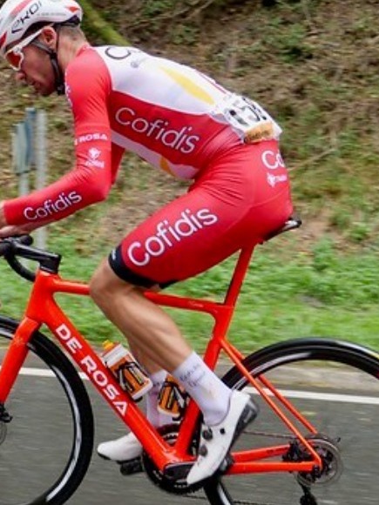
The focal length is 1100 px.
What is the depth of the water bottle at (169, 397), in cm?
404.3
